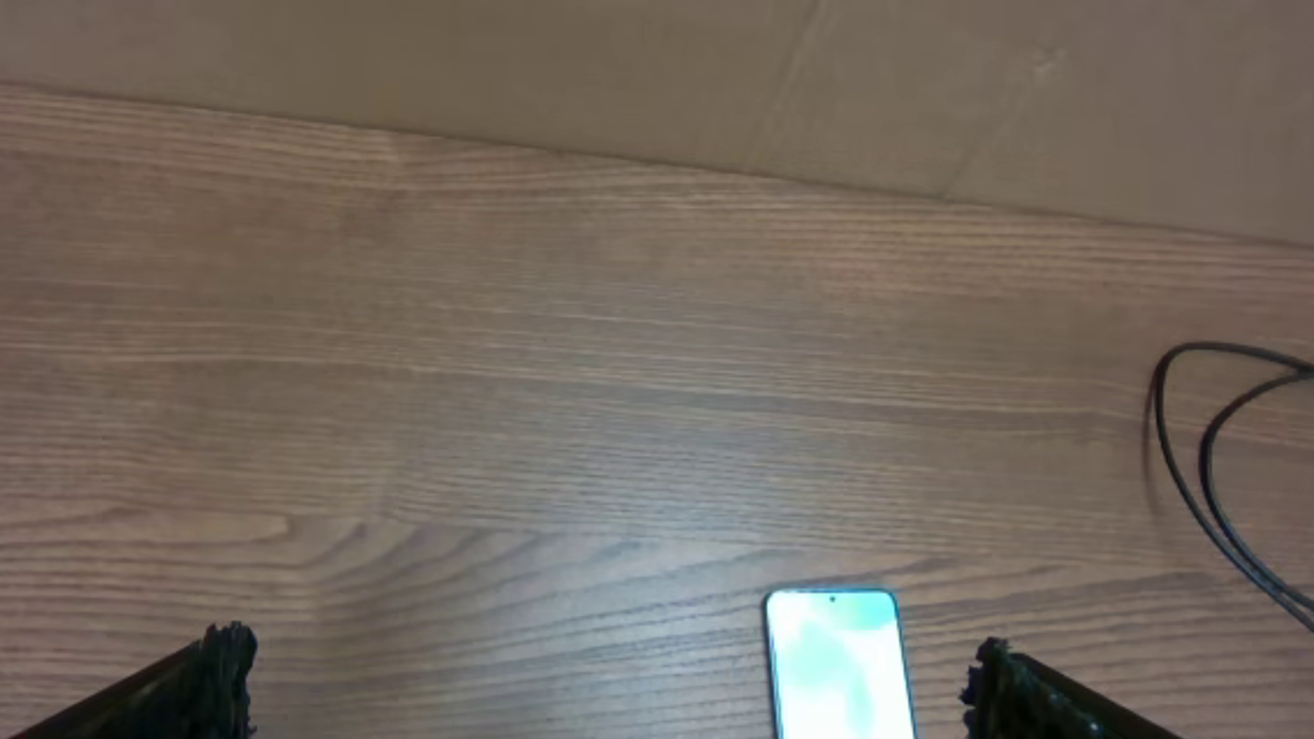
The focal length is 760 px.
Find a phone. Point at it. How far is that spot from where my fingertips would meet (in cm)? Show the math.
Where the fingertips would meet: pixel (615, 685), depth ≈ 9.5 cm
Phone: pixel (840, 672), depth ≈ 40.2 cm
Forward = object depth - fingertip depth = 40.2 - 9.5 = 30.7 cm
Right of the fingertips ≈ 11.7 cm
Down from the fingertips ≈ 10.2 cm
Distance = √(forward² + right² + down²) = √(30.7² + 11.7² + 10.2²) = 34.4 cm
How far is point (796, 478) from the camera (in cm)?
44.5
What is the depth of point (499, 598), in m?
0.397
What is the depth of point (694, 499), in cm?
43.2
